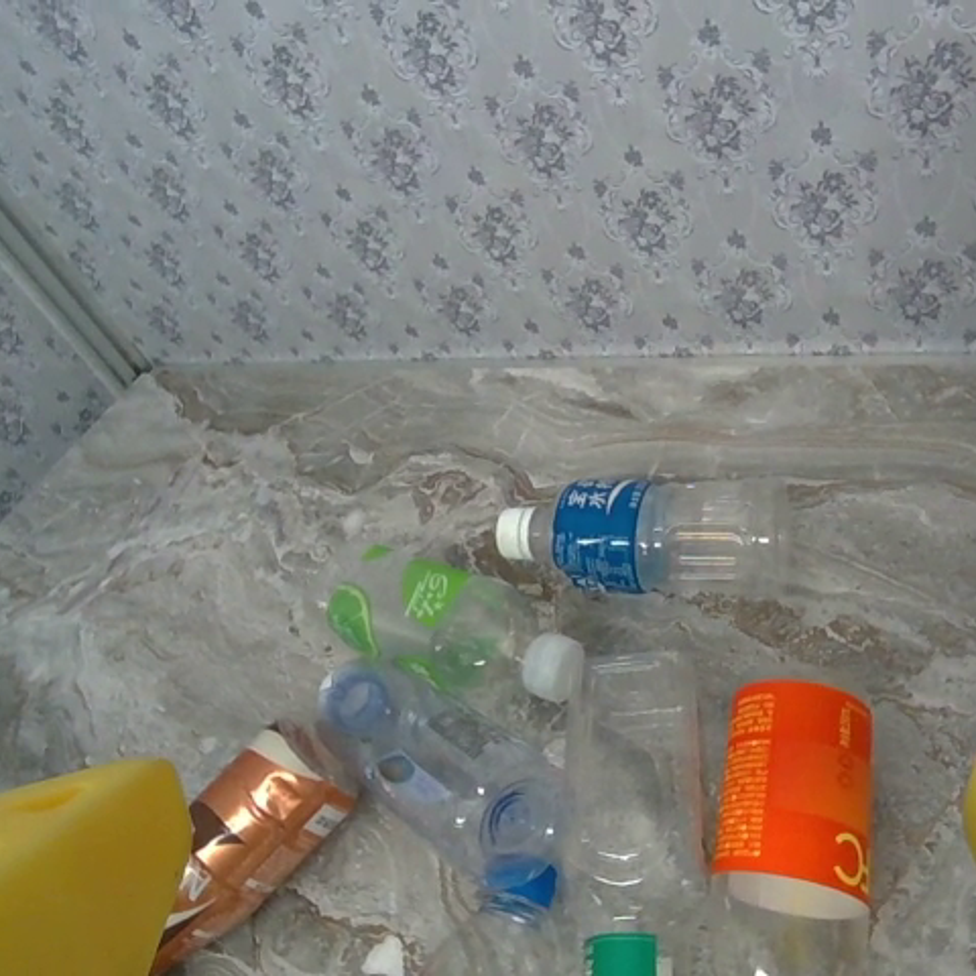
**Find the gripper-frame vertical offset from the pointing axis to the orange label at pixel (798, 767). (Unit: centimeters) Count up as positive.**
-15.2

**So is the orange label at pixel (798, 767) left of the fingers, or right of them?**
right

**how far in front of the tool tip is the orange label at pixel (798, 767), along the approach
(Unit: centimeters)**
15.7

